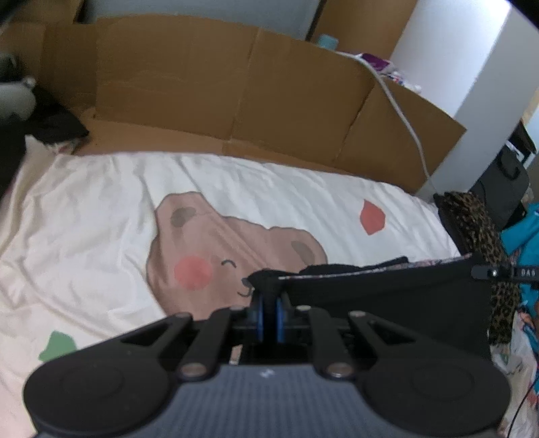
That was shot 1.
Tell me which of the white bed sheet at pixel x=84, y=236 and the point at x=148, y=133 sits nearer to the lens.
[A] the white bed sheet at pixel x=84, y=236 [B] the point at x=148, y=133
A
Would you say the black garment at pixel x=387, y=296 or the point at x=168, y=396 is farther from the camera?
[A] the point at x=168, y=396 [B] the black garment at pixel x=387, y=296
B
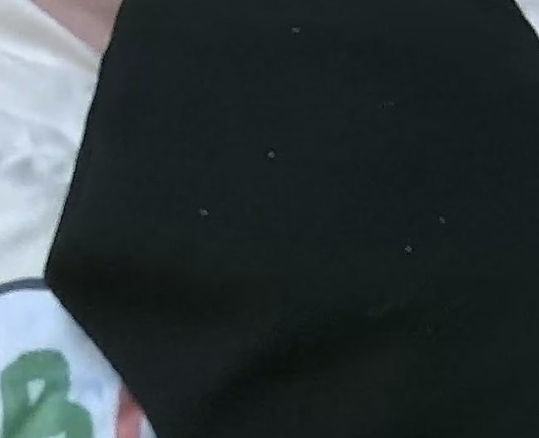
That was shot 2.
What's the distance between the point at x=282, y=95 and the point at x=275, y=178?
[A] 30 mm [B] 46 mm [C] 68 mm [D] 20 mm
B
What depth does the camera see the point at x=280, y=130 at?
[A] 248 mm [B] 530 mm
A
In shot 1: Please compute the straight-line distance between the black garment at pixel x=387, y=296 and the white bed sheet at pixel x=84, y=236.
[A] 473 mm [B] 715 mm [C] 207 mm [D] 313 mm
D
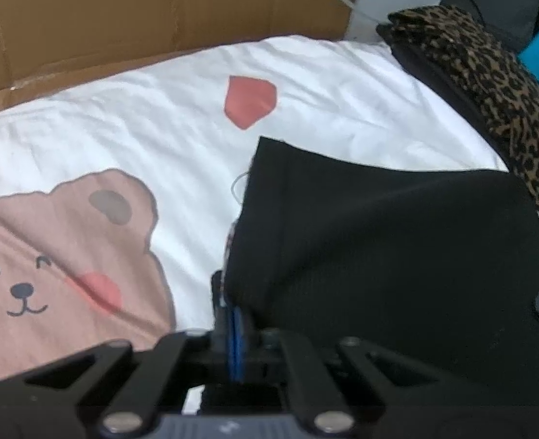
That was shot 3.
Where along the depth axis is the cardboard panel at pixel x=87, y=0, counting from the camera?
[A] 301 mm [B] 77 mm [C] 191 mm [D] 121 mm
A
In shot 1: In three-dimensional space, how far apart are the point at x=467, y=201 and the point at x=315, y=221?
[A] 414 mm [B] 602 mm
A
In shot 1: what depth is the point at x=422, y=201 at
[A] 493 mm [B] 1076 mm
A
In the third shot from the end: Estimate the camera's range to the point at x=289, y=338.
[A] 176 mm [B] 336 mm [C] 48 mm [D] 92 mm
D
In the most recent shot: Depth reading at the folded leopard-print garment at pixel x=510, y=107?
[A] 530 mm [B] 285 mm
B
